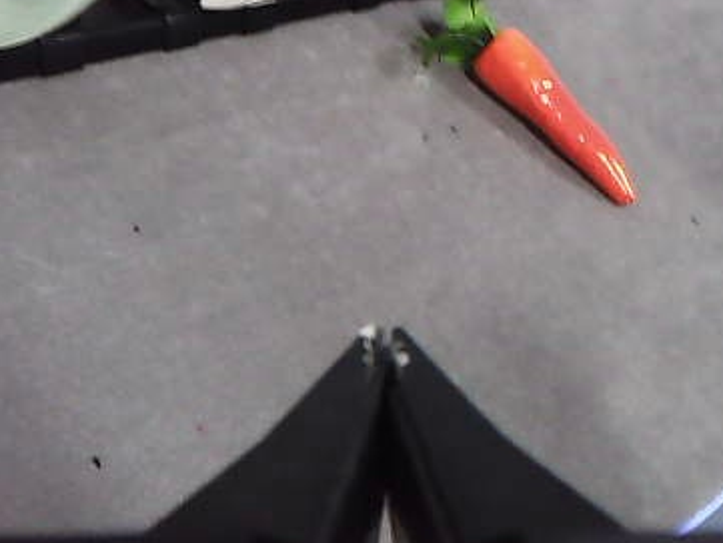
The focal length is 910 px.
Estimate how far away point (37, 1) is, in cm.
46.4
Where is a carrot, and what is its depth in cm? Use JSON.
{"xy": [499, 55], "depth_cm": 59.0}
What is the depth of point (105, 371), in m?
0.388
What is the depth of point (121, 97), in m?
0.503
